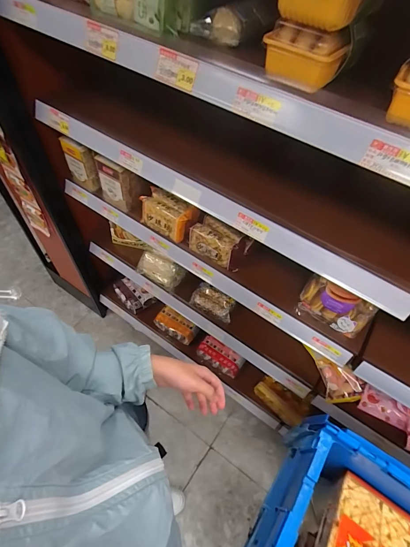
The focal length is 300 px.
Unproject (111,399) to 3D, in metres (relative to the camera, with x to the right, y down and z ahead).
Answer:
(-0.131, 0.176, 0.425)

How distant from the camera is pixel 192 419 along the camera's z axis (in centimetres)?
128.1

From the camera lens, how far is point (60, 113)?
69.3 cm

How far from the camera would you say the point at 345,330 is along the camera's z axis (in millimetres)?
643

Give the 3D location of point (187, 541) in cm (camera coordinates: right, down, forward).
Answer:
(-6.2, 93.6, 105.9)

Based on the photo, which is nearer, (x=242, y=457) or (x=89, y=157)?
(x=89, y=157)

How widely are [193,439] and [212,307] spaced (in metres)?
0.633

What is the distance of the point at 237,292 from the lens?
0.738 m

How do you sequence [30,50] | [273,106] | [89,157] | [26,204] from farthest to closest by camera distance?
1. [26,204]
2. [89,157]
3. [30,50]
4. [273,106]

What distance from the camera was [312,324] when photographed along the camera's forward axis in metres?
0.679

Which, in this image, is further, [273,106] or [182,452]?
[182,452]

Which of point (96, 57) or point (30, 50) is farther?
point (30, 50)

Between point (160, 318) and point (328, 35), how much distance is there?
1.079 metres

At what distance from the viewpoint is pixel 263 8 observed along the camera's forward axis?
0.513 metres

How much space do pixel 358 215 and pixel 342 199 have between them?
0.158 ft

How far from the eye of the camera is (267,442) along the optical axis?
1.239 m

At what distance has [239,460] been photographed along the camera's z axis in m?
1.202

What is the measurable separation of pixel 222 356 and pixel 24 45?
3.428ft

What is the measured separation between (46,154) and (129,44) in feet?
1.619

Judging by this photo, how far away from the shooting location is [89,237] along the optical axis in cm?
114.0

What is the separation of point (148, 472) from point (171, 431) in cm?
101.4

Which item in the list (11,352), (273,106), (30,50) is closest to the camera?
(11,352)

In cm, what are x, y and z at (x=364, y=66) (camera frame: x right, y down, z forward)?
(22.9, -29.7, 43.6)
